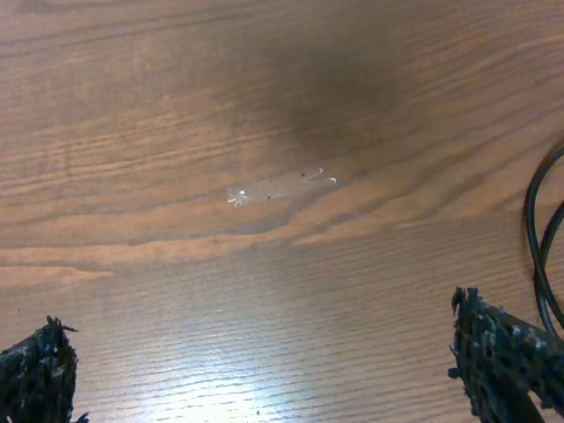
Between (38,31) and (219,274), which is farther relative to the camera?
(38,31)

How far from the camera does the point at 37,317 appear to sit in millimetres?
282

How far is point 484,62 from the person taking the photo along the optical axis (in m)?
0.30

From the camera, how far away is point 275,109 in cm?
30.1

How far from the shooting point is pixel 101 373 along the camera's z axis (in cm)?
27.7

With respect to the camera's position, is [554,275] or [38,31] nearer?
[554,275]

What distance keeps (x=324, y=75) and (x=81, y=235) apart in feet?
0.76

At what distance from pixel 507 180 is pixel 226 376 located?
0.823 feet

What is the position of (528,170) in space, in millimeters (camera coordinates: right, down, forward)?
(180, -30, 292)

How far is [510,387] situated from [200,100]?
0.28 m

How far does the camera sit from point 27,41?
31.1 cm

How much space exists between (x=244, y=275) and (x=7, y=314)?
0.19m

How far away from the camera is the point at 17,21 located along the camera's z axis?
12.33 inches

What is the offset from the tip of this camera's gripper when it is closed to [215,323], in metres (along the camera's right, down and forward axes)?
(-0.042, 0.049, 0.186)

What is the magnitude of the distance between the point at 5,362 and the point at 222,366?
0.735 ft

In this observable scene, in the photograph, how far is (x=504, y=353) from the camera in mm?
77

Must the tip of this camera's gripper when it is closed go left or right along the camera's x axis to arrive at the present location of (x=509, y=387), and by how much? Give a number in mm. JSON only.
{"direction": "right", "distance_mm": 48}

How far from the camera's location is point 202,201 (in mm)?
292

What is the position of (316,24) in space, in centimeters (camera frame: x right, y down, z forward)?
(2.7, -15.1, 30.9)

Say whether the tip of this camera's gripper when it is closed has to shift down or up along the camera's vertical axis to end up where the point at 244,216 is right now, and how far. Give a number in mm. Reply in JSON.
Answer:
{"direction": "up", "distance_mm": 30}

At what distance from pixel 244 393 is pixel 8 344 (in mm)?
188

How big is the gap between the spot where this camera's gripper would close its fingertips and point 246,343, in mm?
195

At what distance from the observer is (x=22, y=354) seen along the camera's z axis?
7.4cm

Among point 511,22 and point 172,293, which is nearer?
point 172,293

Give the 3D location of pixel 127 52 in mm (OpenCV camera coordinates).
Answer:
(-130, -134, 308)
